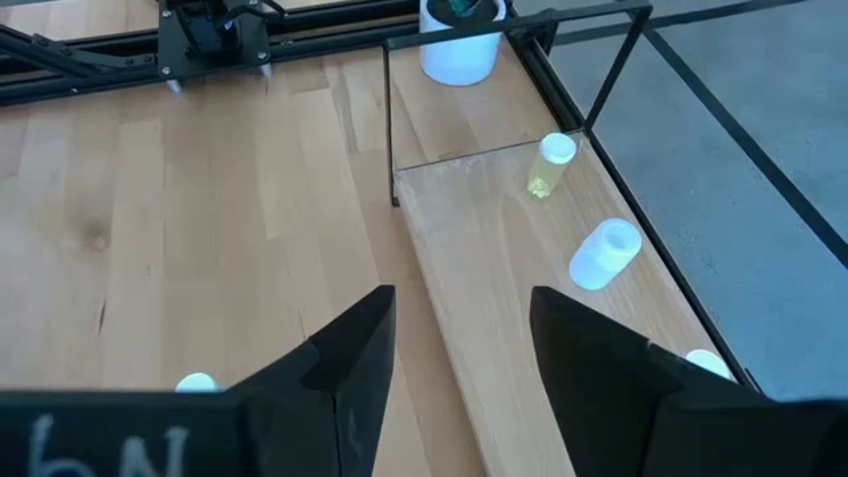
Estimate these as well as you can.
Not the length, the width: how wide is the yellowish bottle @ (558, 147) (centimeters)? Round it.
Close to 3 cm.

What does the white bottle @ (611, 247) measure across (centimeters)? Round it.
roughly 3 cm

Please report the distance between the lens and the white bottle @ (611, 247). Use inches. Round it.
Around 12 in.

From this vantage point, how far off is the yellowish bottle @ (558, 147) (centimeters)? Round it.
It's 34 cm away.

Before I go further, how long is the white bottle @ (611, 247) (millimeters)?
That's around 63 mm.

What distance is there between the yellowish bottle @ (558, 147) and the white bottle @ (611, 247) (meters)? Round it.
About 0.09 m apart.

